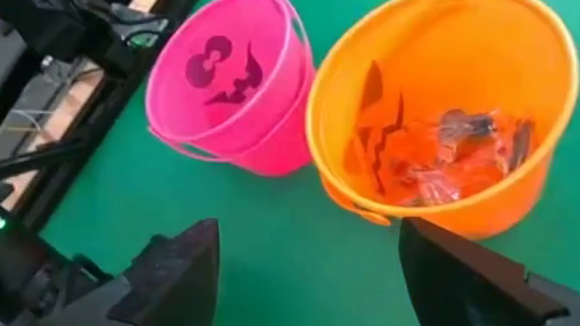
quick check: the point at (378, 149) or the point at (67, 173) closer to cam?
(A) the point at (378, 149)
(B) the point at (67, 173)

(A)

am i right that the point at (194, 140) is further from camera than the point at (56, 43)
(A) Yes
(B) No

(B)

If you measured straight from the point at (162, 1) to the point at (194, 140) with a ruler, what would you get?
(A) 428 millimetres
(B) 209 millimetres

(A)

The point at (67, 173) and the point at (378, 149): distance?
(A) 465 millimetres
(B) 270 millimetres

(A)

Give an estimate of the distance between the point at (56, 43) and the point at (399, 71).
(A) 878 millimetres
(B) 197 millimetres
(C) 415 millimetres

(C)

